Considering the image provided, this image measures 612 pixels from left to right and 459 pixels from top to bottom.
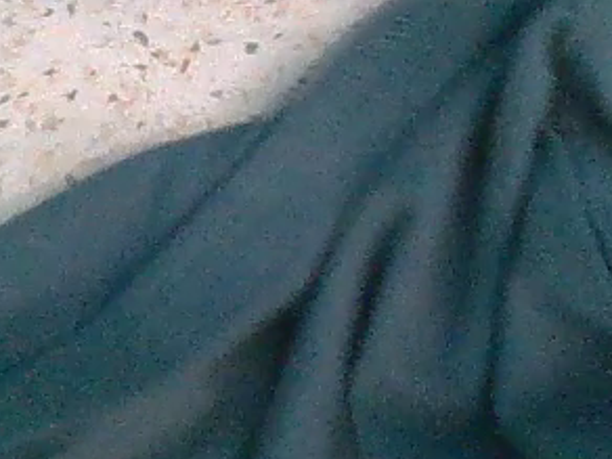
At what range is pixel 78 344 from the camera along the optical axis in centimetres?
17.1

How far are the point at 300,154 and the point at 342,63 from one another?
24 millimetres

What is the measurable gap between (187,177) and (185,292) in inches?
1.06

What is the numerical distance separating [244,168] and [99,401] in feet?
0.193

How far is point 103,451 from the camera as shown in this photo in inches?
6.74

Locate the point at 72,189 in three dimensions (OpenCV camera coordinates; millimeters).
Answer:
(-52, -9, 180)

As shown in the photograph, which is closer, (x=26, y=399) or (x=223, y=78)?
(x=26, y=399)

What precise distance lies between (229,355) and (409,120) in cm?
6.6

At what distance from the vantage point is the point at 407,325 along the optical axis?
181mm

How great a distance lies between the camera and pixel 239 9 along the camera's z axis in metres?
0.190

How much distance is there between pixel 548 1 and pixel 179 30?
82mm

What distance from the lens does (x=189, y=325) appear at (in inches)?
6.86

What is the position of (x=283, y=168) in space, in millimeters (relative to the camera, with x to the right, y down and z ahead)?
(-5, -14, 183)

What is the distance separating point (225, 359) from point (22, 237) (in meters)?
0.052

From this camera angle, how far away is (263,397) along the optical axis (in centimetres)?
18.3

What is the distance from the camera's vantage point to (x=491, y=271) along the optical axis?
0.180 m

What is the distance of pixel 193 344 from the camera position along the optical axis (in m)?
0.173

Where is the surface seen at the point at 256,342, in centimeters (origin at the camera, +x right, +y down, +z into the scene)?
(-1.1, 2.5, 18.2)

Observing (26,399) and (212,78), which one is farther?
(212,78)

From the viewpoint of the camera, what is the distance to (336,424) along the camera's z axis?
0.182 metres
